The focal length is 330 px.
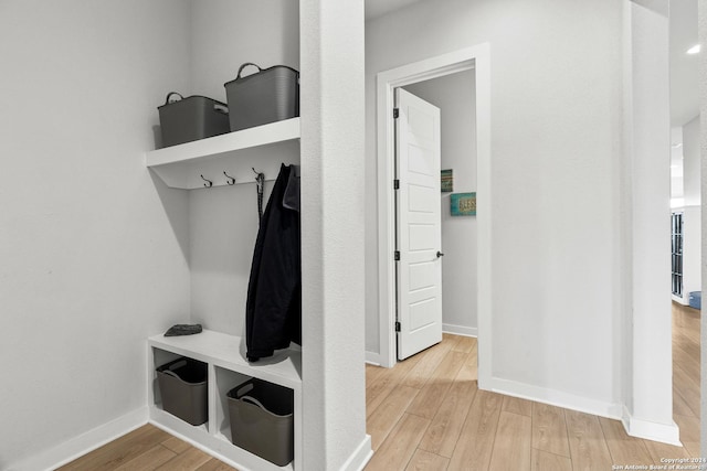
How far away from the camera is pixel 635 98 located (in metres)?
1.75

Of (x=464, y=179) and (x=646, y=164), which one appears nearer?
(x=646, y=164)

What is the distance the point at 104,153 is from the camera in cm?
173

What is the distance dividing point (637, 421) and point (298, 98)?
2393 mm

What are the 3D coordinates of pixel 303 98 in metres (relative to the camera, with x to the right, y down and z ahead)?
(-0.20, -0.55, 1.35)

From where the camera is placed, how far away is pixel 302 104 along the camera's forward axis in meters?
1.35

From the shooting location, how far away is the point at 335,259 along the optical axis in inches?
54.6

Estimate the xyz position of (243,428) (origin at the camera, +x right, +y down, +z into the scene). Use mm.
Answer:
(-506, 890, 1539)

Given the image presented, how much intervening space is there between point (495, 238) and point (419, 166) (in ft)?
3.40

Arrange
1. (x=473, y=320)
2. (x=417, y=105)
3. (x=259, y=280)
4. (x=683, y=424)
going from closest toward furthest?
(x=259, y=280) → (x=683, y=424) → (x=417, y=105) → (x=473, y=320)

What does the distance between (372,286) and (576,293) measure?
1396 millimetres

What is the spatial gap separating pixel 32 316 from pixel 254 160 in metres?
1.22

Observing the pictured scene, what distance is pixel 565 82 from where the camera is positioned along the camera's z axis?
203 centimetres

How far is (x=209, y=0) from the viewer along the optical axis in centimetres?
208

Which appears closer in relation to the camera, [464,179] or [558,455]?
[558,455]

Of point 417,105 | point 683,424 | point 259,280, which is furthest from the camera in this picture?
point 417,105

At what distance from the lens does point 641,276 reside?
1.74m

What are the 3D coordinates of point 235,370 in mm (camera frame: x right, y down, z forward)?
(-551, 631, 1566)

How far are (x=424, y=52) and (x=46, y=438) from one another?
10.3 ft

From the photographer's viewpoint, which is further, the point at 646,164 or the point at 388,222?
the point at 388,222

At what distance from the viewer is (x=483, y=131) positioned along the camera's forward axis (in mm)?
2273

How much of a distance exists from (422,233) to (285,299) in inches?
71.2

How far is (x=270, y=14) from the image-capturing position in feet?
6.07
